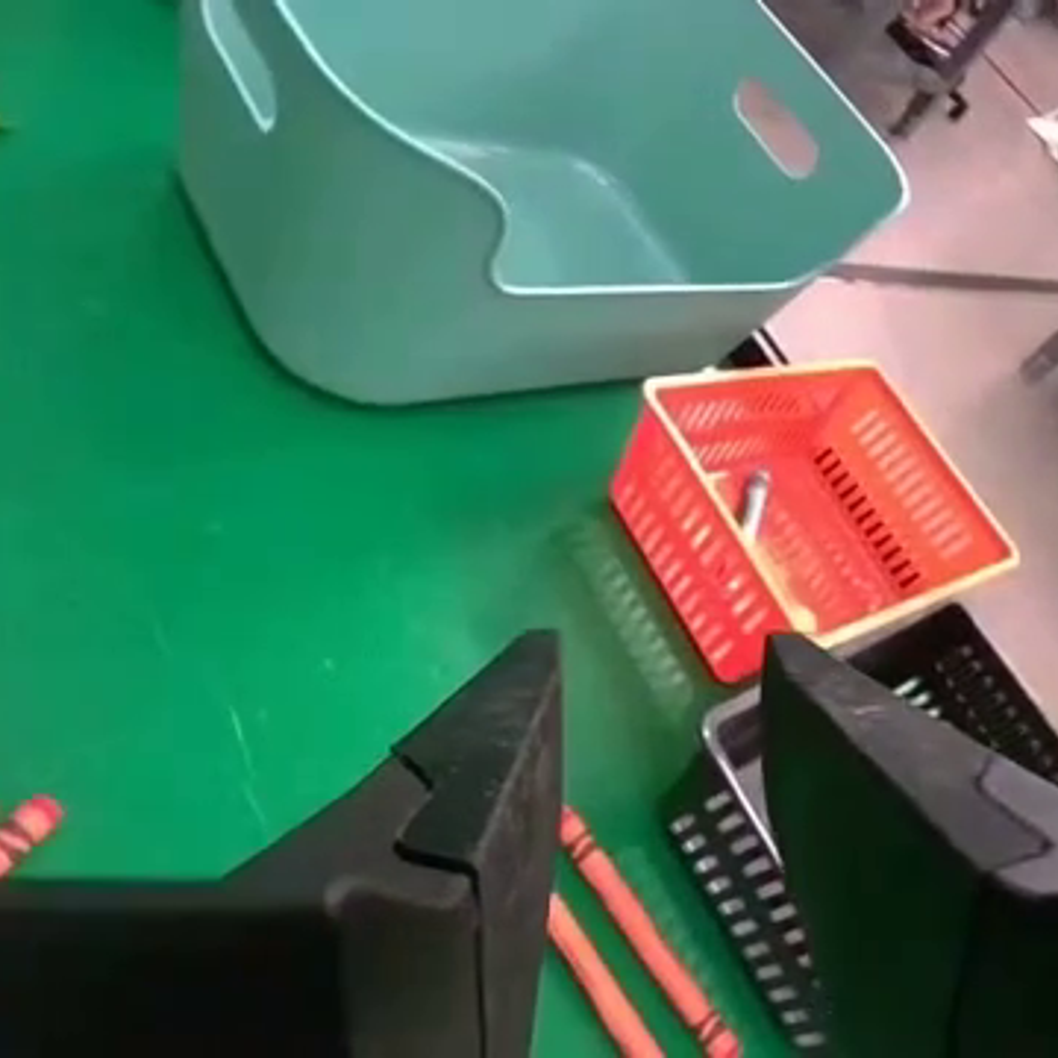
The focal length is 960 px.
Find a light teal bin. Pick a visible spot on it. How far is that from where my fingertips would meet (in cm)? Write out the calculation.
Where the fingertips would meet: at (684, 682), depth ≈ 10.9 cm
Light teal bin: at (548, 224), depth ≈ 47.3 cm
Forward = object depth − fingertip depth = 47.3 − 10.9 = 36.4 cm
Right of the fingertips ≈ -3.2 cm
Down from the fingertips ≈ -16.4 cm
Straight-line distance = √(forward² + right² + down²) = √(36.4² + (-3.2)² + (-16.4)²) = 40.1 cm
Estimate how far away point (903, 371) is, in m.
2.48
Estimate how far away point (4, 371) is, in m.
0.29
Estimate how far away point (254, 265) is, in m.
0.32
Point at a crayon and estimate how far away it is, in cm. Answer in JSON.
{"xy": [601, 871], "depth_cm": 28.2}
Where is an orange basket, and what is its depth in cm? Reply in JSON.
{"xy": [880, 539], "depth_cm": 43.9}
